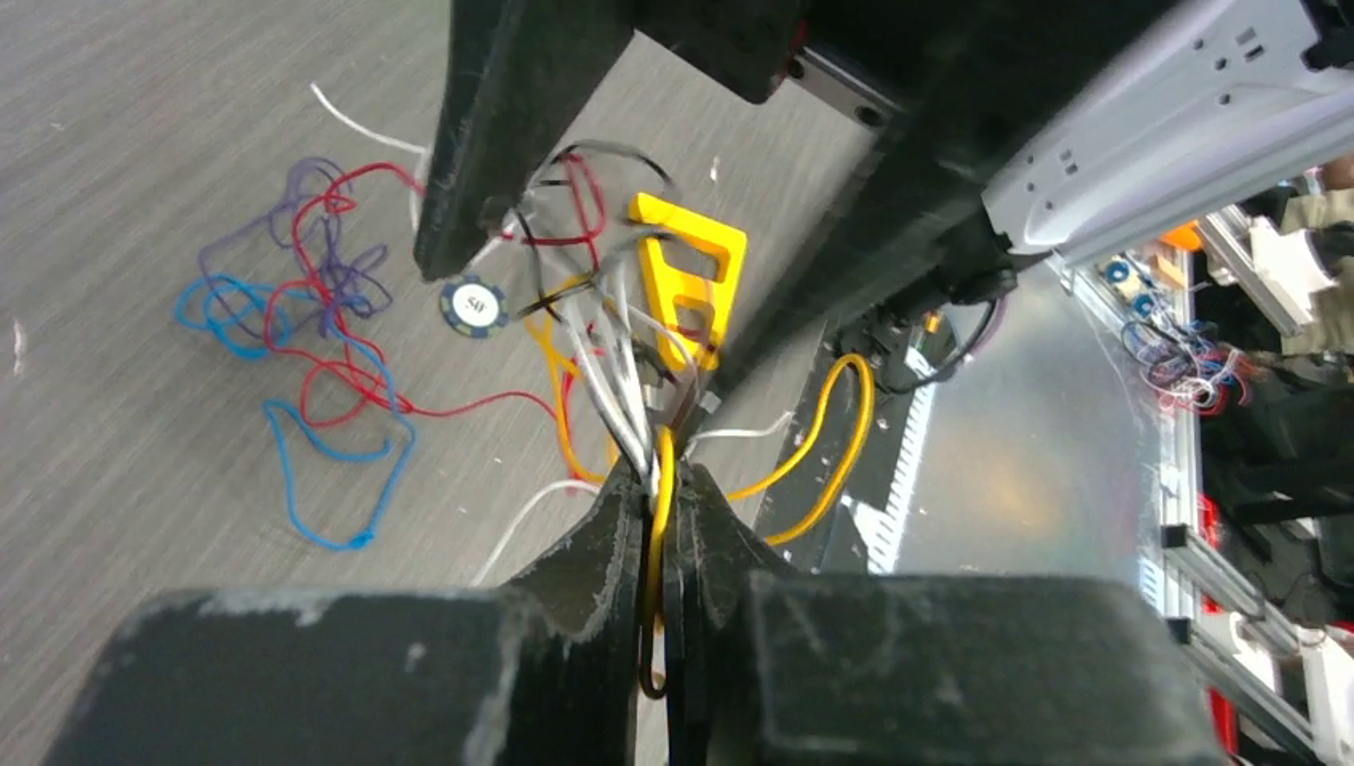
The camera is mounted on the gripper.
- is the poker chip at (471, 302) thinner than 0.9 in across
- Nope.
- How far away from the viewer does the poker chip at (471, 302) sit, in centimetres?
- About 41.2 cm.
